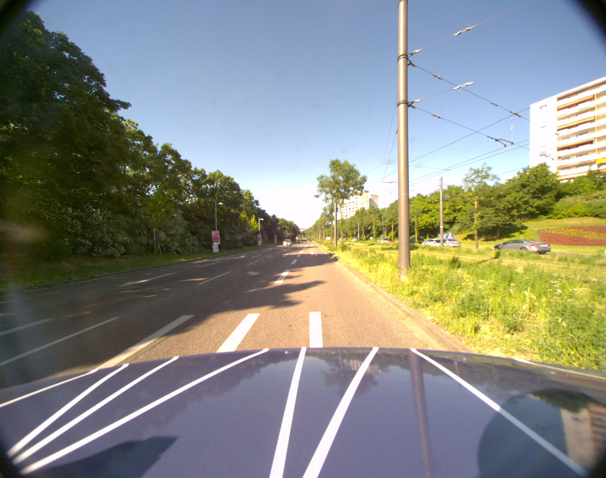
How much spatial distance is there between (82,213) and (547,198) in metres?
59.7

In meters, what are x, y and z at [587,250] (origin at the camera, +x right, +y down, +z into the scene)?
(30.49, 0.94, 22.93)

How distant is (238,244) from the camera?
3620cm

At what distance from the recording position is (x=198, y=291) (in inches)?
287

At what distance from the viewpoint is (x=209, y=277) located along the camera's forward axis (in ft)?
33.3

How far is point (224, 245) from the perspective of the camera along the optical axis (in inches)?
1242

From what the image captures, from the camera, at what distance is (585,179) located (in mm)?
35873

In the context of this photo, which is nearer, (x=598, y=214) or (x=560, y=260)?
(x=560, y=260)

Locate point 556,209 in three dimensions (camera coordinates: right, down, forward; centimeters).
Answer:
(4032, -518, 3400)

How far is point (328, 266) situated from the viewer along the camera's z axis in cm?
1251

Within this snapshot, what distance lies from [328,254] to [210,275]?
12.8 metres

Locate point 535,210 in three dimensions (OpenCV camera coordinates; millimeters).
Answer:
(37893, -5066, 34847)

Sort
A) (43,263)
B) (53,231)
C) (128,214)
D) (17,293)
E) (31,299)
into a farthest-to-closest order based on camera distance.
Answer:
(128,214) → (53,231) → (43,263) → (17,293) → (31,299)

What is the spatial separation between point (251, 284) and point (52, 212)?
13783 millimetres

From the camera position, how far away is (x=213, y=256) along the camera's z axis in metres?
22.5

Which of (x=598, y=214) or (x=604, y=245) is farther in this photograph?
(x=598, y=214)

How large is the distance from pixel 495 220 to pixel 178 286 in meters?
41.2

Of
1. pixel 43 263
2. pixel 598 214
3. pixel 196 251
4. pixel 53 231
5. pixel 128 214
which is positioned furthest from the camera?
pixel 598 214

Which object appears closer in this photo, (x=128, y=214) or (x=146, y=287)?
(x=146, y=287)

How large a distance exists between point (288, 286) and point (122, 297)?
5.38 meters

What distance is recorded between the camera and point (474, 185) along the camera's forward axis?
18891mm

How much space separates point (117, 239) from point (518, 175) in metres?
57.3

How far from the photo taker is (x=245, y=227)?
40264mm
